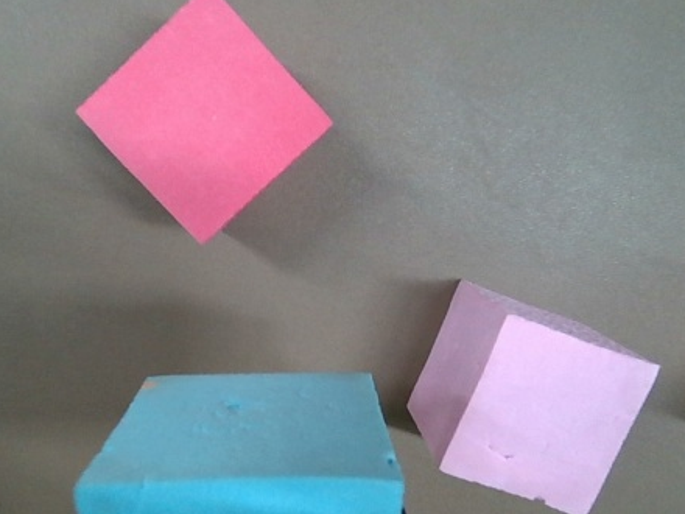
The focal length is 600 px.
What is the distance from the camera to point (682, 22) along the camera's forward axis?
26.3 centimetres

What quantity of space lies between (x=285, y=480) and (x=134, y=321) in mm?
168

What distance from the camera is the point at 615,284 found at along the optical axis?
0.28 m

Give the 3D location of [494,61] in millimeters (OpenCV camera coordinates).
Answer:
(63, -81, 257)

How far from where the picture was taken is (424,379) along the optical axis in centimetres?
26.7

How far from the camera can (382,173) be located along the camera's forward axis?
0.26 metres

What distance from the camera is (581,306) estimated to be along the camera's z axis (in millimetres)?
277

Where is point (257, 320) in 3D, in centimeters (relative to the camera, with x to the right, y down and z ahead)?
(-3.8, 2.8, 26.3)

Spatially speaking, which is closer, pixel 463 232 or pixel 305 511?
pixel 305 511

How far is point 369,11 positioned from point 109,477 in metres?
0.21

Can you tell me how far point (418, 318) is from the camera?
27.0 centimetres

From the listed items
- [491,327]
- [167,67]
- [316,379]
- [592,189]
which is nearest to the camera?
[316,379]

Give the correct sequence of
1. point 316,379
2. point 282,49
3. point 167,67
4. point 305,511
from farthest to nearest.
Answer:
point 282,49 > point 167,67 > point 316,379 > point 305,511

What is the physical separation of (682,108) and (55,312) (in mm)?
284

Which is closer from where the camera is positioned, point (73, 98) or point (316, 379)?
point (316, 379)

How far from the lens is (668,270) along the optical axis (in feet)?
0.91

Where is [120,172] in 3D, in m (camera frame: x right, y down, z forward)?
(-0.093, -0.036, 0.247)

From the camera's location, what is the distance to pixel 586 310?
278mm

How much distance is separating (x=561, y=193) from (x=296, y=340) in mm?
131

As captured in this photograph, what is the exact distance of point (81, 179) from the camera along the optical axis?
0.806 ft

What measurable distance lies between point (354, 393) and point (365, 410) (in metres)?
0.01

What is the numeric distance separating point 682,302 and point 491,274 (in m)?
0.09

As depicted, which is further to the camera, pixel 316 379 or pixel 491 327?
pixel 491 327
